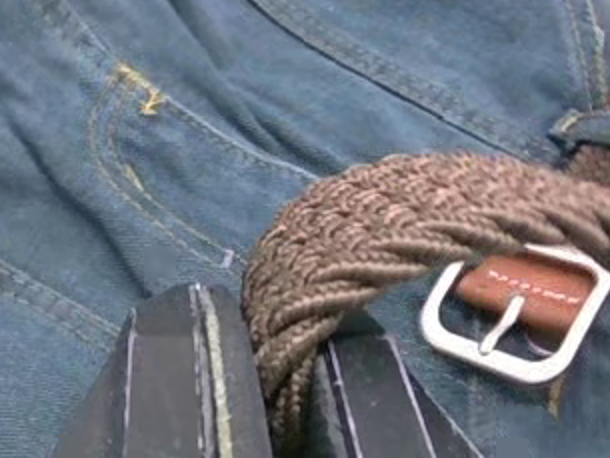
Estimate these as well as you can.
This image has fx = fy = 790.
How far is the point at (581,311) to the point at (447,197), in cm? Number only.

12.8

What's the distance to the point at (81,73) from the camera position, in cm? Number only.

22.5

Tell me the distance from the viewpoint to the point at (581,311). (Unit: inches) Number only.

7.9

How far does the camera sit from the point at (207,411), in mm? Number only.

67

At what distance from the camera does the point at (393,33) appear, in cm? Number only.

27.6

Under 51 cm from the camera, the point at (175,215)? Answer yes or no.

Yes

